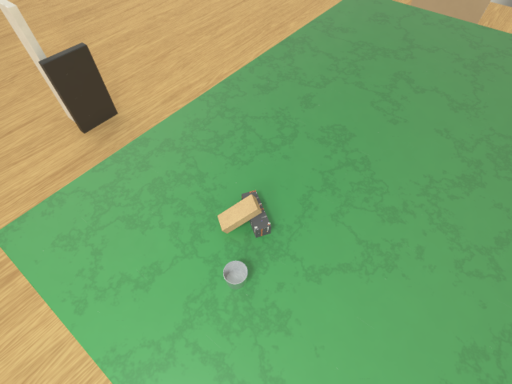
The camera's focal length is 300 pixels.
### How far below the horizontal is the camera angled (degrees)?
53 deg

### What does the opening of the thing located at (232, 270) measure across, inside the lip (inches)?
1.7 inches

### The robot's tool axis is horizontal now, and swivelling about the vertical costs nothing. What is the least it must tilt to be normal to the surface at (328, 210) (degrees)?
90 deg

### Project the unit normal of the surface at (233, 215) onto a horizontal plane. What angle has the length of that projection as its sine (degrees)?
30 deg

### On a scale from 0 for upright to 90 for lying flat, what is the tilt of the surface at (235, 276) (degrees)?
90 deg

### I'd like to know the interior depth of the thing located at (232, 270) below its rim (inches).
1.3 inches

